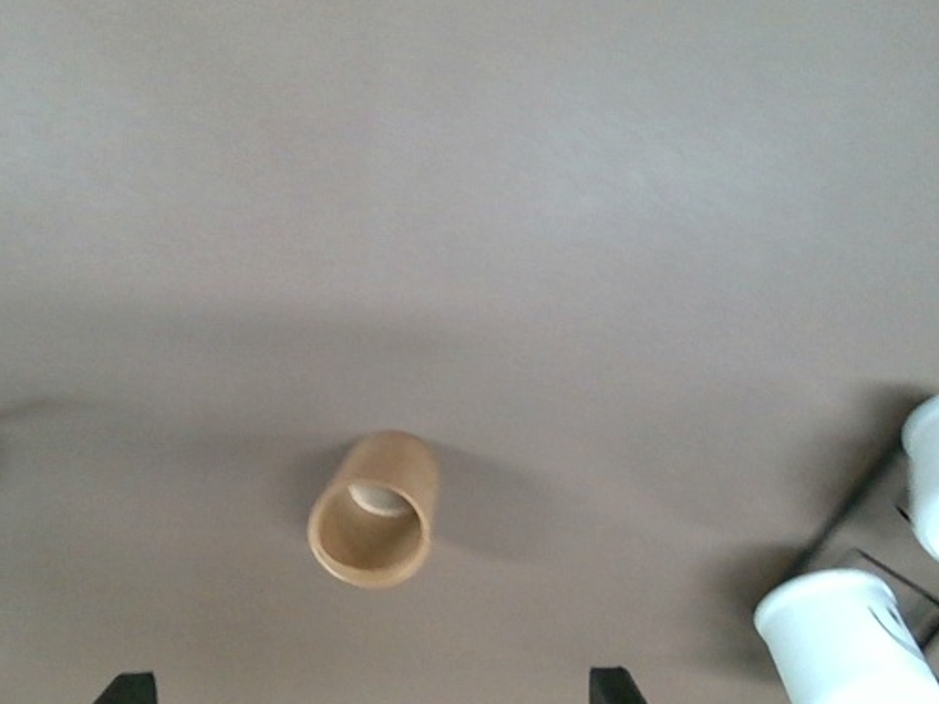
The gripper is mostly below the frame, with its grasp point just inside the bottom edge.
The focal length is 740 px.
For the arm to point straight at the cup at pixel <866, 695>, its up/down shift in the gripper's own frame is 6 in down.
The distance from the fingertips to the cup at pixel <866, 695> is 16 in.
